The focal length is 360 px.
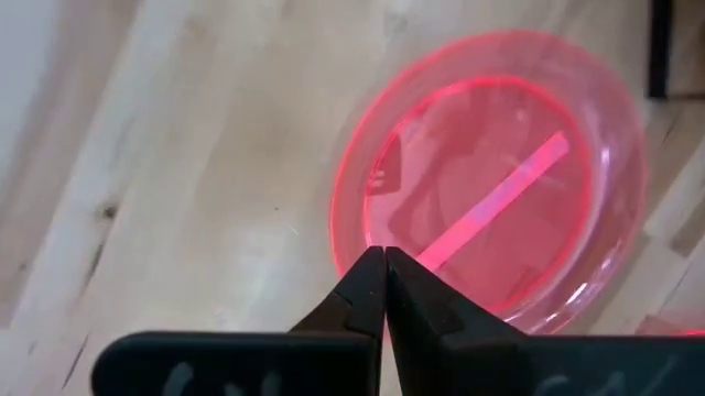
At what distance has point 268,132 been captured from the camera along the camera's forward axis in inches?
5.97

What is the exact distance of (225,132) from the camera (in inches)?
5.84

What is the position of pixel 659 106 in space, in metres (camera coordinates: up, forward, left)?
(0.050, 0.184, -0.159)

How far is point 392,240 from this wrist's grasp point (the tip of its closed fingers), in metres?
0.067

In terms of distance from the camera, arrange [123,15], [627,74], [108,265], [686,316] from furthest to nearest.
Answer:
[686,316], [627,74], [108,265], [123,15]

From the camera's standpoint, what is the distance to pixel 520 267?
0.194 metres

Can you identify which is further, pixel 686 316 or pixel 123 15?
pixel 686 316

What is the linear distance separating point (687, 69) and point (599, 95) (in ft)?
0.165

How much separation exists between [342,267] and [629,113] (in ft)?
0.550

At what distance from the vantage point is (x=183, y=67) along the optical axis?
0.139 m

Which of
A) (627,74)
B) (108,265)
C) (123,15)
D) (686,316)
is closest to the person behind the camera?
(123,15)

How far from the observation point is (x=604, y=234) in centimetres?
20.0

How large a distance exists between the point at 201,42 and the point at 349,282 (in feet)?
0.380

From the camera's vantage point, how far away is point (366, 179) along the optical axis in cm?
16.5

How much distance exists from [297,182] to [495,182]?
0.097 m

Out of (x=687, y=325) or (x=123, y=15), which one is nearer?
(x=123, y=15)

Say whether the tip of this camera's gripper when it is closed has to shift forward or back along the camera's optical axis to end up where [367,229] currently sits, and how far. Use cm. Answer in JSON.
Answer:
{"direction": "forward", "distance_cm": 6.2}

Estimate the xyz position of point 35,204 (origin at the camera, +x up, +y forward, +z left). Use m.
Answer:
(-0.001, 0.142, 0.128)

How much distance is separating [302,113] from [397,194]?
5.7 centimetres

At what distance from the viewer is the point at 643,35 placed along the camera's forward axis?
6.79 inches

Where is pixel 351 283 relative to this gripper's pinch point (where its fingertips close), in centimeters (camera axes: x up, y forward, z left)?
(0.1, -3.2, 1.1)

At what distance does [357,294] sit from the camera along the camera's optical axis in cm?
7.2

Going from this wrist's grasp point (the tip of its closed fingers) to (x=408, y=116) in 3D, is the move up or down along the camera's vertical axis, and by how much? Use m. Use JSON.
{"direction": "up", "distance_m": 0.058}

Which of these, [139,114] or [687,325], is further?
[687,325]

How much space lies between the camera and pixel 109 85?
13.6cm

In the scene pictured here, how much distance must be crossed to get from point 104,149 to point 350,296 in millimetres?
128

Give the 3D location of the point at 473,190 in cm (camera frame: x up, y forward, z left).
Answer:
(0.5, 17.7, -5.9)
